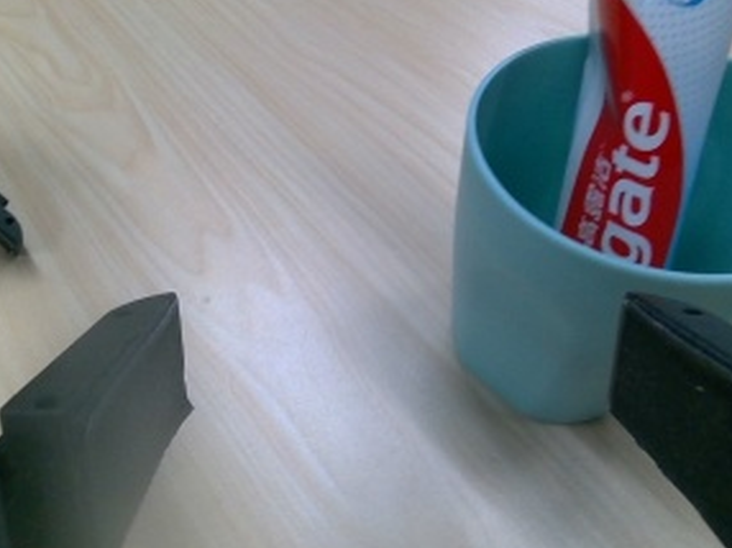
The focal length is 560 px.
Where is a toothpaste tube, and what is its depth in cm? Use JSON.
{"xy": [661, 21], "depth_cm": 11.8}
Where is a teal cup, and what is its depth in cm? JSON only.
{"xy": [541, 288], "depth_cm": 13.3}
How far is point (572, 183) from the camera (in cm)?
15.4
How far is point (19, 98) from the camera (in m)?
0.322
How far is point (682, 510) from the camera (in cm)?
18.0
